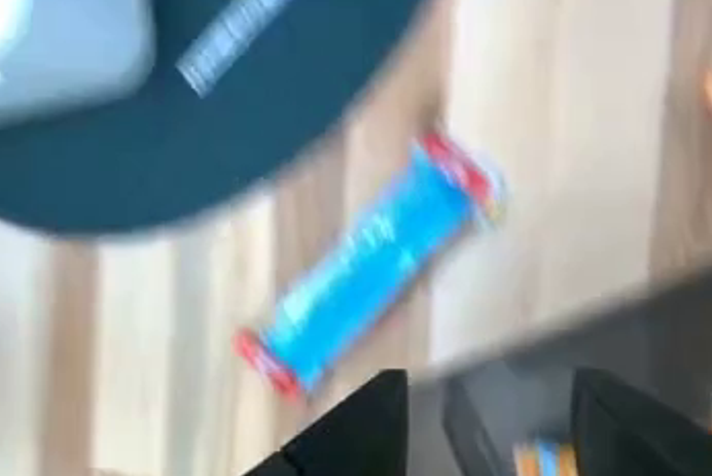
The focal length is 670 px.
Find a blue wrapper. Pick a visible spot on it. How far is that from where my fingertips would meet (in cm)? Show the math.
Where the fingertips would meet: at (494, 401), depth ≈ 11.0 cm
Blue wrapper: at (338, 299), depth ≈ 28.0 cm
Forward = object depth − fingertip depth = 28.0 − 11.0 = 17.0 cm
Right of the fingertips ≈ -4.9 cm
Down from the fingertips ≈ -1.3 cm
Straight-line distance = √(forward² + right² + down²) = √(17.0² + (-4.9)² + (-1.3)²) = 17.7 cm
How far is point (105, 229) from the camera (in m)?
0.334
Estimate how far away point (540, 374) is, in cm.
28.0
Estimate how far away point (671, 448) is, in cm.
7.5
